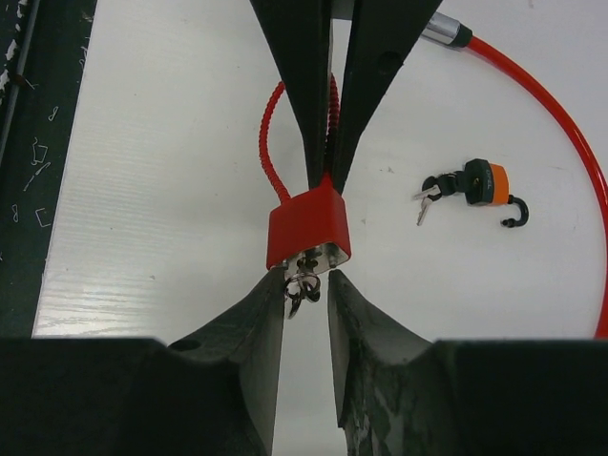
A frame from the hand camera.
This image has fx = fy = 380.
Out of the surface at 325,50 and the surface at 291,283, closest to the camera is the surface at 325,50.
Out of the surface at 549,348 and the surface at 418,228, closest to the camera is the surface at 549,348.
Out of the surface at 447,176 and the surface at 572,164, closest to the camera is the surface at 447,176.
The surface at 160,227 appears at a camera distance of 0.276m.
The 3D distance between the surface at 325,50 and the surface at 160,227 comes to 0.203m.
